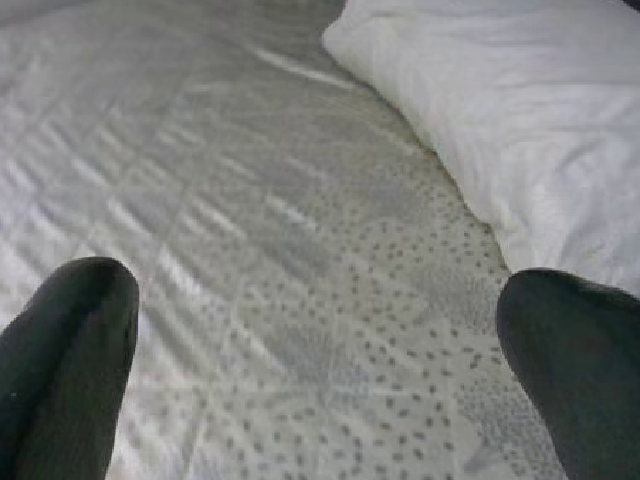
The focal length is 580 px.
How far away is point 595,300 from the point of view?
8.4 cm

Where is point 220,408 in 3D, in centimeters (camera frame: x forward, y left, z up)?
(45.9, 8.0, -13.6)

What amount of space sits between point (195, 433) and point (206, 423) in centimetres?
1.2

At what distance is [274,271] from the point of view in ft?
1.891

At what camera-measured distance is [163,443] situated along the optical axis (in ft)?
1.430

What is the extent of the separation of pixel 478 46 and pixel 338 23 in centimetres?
29.1

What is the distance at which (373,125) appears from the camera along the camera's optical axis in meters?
0.790

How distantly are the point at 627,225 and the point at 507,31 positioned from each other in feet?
0.868

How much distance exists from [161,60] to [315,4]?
0.338m

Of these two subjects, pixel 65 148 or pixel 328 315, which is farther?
pixel 65 148

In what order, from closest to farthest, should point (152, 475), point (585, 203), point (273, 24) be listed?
1. point (152, 475)
2. point (585, 203)
3. point (273, 24)

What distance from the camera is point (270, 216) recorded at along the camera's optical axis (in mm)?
643

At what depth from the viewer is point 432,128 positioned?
26.22 inches

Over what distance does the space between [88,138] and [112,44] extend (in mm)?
334

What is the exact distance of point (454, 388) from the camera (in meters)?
0.470

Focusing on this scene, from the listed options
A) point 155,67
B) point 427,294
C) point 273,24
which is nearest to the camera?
point 427,294

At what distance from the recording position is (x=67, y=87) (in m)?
0.914

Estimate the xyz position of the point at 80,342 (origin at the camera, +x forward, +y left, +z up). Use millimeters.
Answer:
(75, 32, -14)

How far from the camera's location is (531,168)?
20.96 inches

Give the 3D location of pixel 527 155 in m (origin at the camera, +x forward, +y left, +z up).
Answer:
(0.540, -0.189, 0.077)

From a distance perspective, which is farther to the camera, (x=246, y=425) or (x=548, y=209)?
(x=548, y=209)

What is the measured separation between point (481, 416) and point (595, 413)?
398 mm
